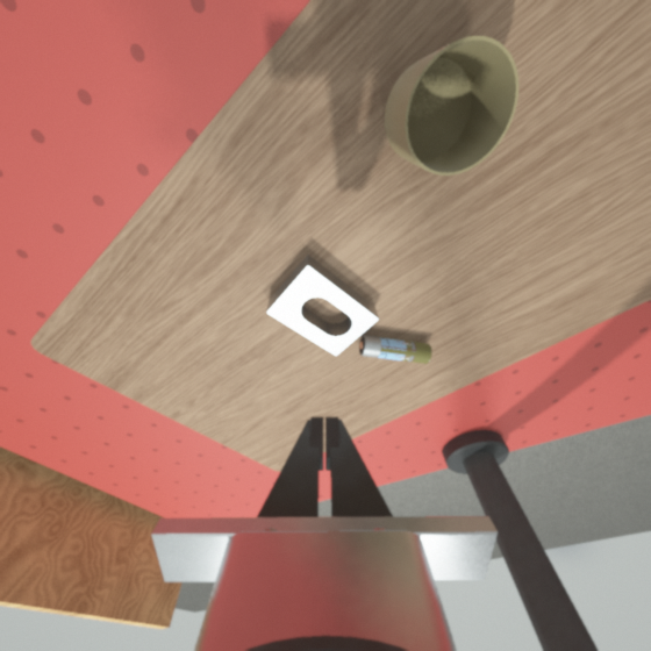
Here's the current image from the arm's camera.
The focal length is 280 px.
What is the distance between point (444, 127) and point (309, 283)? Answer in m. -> 0.136
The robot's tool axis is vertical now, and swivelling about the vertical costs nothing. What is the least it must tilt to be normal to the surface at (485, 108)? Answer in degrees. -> 89
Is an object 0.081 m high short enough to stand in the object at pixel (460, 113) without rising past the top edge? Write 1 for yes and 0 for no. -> 0
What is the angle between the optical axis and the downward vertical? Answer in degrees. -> 37
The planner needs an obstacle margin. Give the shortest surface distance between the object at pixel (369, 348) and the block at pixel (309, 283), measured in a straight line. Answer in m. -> 0.012
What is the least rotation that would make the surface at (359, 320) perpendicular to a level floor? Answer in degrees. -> 90
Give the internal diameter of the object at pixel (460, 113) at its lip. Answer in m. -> 0.052
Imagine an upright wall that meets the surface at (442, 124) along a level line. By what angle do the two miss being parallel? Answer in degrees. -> 90
